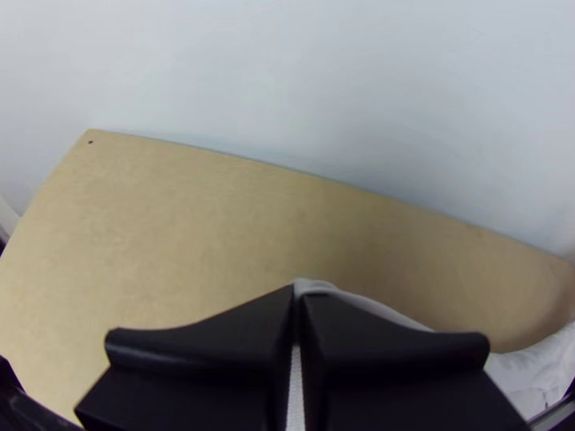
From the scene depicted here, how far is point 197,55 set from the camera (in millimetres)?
239

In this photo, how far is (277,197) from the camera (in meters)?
0.302

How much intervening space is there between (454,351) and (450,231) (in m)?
0.376

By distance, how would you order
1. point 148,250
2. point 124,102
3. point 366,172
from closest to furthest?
point 148,250 < point 124,102 < point 366,172

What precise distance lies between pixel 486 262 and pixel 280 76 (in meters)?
0.379

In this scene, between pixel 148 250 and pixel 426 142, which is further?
pixel 426 142

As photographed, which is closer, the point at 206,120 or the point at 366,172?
the point at 206,120

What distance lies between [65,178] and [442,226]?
49.6cm

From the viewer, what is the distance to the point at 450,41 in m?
0.202

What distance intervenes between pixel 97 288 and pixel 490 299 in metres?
0.452

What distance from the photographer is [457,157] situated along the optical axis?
0.317 meters

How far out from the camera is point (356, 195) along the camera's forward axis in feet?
1.106

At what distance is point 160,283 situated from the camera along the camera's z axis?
21.0 centimetres

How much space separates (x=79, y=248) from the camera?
20.4 cm

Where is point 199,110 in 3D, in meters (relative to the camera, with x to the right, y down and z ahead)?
(-0.103, -0.122, 0.294)

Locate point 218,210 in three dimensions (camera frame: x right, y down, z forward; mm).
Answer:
(-70, -5, 273)

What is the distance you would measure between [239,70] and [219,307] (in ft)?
0.752

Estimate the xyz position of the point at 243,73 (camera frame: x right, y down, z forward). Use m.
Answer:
(-0.047, -0.148, 0.257)

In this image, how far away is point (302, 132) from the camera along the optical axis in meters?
0.313

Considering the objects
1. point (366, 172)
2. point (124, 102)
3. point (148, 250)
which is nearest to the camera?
point (148, 250)

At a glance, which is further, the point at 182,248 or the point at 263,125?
the point at 263,125

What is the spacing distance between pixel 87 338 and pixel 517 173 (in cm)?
57.1

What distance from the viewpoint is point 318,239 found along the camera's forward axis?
28.1cm
